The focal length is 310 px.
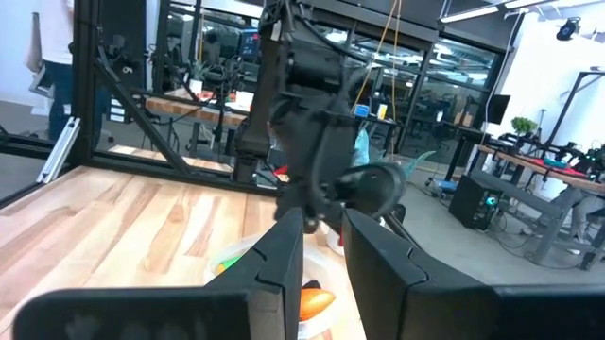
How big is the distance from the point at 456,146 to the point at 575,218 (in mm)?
1522

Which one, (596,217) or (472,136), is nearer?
(596,217)

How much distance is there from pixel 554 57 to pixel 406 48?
1.792 metres

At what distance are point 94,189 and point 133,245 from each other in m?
0.209

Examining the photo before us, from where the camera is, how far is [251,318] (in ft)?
0.119

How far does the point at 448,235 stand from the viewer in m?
2.849

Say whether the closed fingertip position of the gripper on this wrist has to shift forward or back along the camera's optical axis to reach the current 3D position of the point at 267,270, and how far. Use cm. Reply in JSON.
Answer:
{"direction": "back", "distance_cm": 4.5}

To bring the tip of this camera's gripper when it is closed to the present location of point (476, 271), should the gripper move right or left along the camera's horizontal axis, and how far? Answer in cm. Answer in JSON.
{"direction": "right", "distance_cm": 132.4}

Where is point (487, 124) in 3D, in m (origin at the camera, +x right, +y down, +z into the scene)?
(2.291, -0.545, 3.762)

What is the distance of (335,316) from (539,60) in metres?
4.876

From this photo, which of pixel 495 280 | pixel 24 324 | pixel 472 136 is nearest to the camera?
pixel 24 324

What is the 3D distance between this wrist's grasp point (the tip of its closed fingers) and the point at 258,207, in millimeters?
586

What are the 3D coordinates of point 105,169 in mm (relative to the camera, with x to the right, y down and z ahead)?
(-439, 2, 687)

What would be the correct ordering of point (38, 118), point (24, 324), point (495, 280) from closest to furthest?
point (24, 324), point (495, 280), point (38, 118)

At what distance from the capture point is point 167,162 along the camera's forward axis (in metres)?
0.758

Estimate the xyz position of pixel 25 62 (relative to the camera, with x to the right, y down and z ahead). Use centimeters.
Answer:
(-265.9, -102.2, 295.0)

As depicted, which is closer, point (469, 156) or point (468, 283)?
point (468, 283)

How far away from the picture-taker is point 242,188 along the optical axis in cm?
73.8

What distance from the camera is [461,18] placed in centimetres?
412.5

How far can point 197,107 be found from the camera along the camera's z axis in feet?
5.537

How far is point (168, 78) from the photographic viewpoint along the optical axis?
187.6cm

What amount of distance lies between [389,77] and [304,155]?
4.488m

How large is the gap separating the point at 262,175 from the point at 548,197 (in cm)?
319.1

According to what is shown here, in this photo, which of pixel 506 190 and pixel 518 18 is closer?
pixel 506 190

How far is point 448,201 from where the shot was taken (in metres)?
3.757

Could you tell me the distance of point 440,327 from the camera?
5.1cm

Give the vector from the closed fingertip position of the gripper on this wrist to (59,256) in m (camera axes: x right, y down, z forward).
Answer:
(-0.331, 0.098, 0.294)
